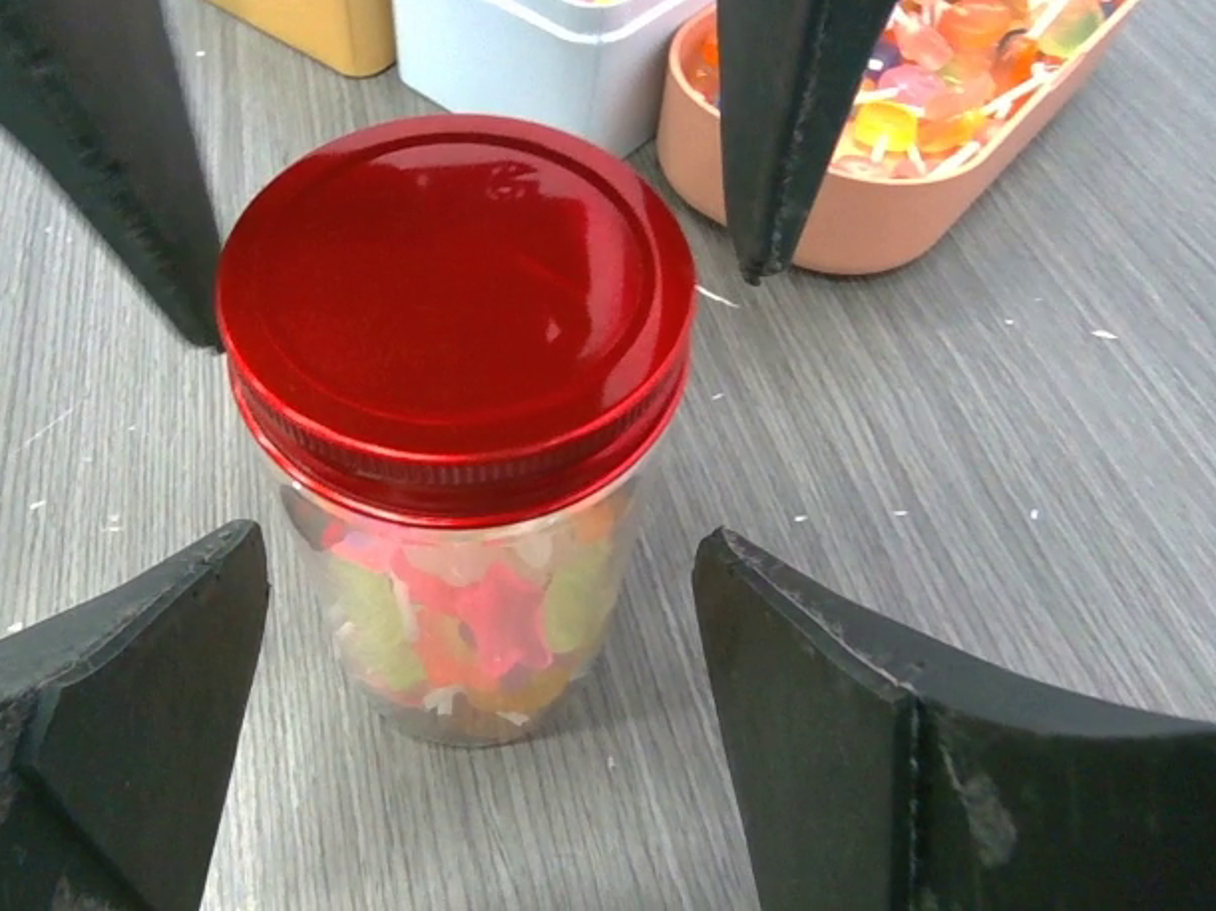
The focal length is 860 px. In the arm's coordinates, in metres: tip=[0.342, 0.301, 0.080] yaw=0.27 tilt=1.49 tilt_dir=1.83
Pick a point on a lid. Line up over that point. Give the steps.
Lid: pixel (454, 265)
Where the gripper would land: (477, 548)
Error right in the picture ≈ -0.006 m
Error up in the picture ≈ 0.012 m
Picture right, in the arm's axes = (cos(yaw), sin(yaw)) = (cos(0.27), sin(0.27)) = (0.964, 0.267)
Picture up, in the arm's axes = (-sin(yaw), cos(yaw)) = (-0.267, 0.964)
Move = error right · picture right + error up · picture up = -0.006 · (0.964, 0.267) + 0.012 · (-0.267, 0.964) = (-0.009, 0.010) m
New position = tip + move = (0.342, 0.301) + (-0.009, 0.010) = (0.333, 0.311) m
Distance to move = √((-0.009)² + 0.010²) = 0.013 m
Lined up to begin with (within 0.02 m)? 0.013 < 0.02, so yes
